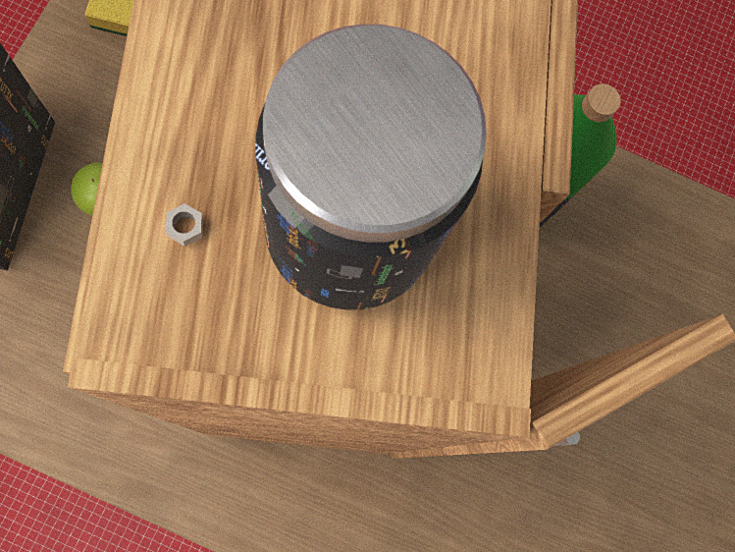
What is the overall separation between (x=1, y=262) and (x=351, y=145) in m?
0.78

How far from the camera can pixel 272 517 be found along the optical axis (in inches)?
35.34

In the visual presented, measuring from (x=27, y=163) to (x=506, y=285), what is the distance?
731 mm

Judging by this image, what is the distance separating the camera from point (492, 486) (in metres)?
0.93

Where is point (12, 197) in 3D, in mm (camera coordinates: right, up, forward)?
(-408, 90, 903)

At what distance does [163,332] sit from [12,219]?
0.65m

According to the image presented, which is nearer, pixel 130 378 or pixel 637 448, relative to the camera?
pixel 130 378

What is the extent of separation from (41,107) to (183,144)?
25.17 inches

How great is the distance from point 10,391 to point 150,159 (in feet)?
2.09

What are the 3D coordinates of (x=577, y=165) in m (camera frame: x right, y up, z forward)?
(0.204, 0.107, 0.767)

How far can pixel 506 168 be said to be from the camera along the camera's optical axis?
1.293ft

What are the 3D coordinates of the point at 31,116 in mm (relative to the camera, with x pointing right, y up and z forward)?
(-387, 184, 909)

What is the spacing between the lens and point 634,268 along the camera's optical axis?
1.01 metres

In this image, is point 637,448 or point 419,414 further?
point 637,448

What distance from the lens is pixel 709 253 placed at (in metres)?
1.02

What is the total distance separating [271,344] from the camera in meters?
0.36

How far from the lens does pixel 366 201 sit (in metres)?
0.25

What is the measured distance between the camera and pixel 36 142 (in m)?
0.94

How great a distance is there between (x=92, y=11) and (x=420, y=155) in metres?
0.86

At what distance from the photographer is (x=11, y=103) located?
0.85 metres
